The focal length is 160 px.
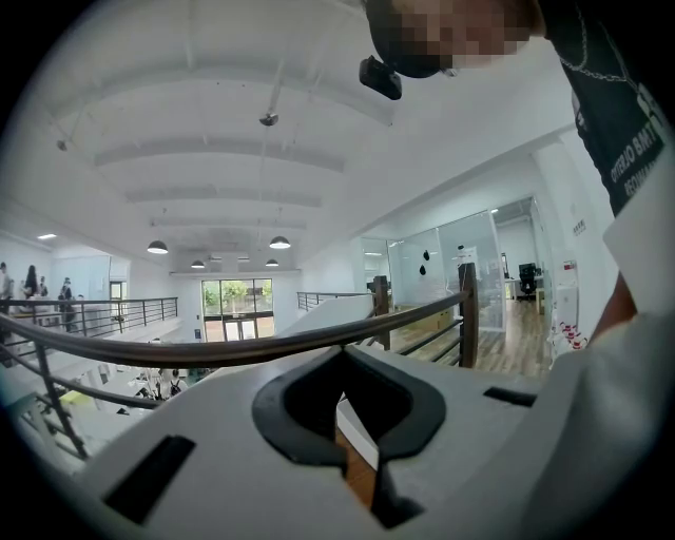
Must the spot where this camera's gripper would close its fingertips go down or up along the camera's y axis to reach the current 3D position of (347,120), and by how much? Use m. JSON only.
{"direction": "up", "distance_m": 2.583}

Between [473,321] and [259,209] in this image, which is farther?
[259,209]

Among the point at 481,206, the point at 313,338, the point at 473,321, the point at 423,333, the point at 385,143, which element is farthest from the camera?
the point at 423,333

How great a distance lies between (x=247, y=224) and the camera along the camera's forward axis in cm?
495.6

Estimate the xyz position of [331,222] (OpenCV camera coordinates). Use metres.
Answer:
(-0.200, -1.215, 4.089)

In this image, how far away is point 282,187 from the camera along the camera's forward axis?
3.870 m

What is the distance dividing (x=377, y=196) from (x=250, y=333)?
7.036 meters

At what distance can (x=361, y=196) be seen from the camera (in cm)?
291.3

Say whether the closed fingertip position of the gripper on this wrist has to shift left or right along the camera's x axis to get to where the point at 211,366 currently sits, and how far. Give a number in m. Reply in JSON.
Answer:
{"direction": "left", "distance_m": 0.422}

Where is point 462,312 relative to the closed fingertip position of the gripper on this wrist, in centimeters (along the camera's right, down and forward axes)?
(116.4, 37.3, 115.7)

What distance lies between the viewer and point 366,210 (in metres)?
2.800

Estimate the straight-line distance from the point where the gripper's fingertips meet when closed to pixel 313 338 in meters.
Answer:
0.492

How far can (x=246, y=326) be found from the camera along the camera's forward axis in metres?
6.095

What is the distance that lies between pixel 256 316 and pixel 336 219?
5.422 m

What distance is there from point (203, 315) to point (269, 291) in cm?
348.0

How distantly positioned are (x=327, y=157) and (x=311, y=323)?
10.906ft

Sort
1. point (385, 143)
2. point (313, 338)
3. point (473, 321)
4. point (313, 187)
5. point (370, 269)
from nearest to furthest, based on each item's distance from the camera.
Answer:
point (313, 338)
point (473, 321)
point (385, 143)
point (313, 187)
point (370, 269)

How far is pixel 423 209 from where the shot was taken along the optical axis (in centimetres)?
291.0

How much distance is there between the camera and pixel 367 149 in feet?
8.666

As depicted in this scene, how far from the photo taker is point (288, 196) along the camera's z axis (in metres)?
4.260

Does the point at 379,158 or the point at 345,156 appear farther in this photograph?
the point at 345,156

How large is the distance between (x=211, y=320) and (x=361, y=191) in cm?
782.4

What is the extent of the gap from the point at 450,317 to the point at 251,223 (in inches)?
256.83

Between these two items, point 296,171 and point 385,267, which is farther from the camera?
point 385,267

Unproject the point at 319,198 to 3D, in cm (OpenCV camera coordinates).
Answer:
(-62.4, -214.0, 465.9)

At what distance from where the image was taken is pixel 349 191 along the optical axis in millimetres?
3272

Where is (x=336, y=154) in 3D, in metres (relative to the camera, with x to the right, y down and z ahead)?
(-0.050, -2.446, 3.001)
